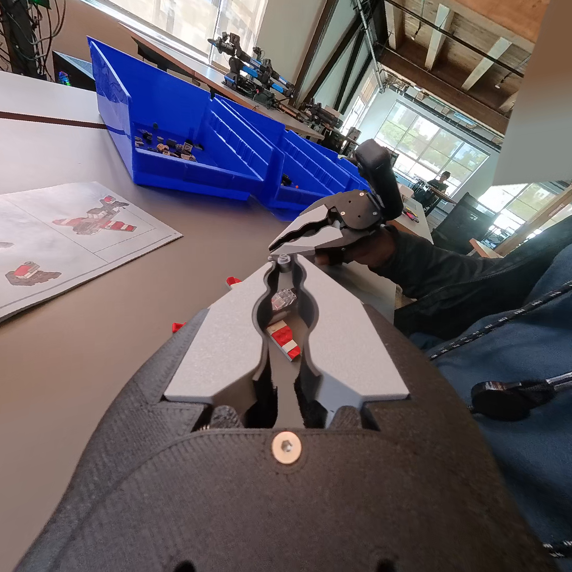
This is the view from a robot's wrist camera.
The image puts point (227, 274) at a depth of 28.4 centimetres.
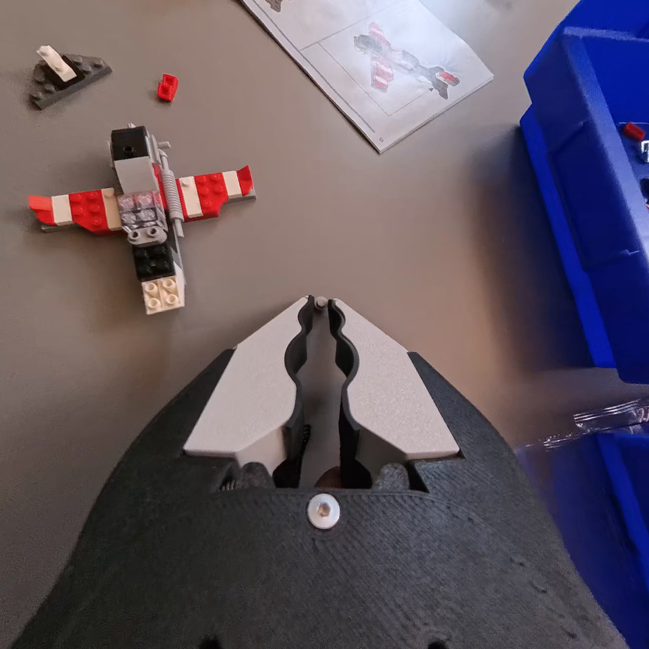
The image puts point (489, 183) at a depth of 19.2 centimetres.
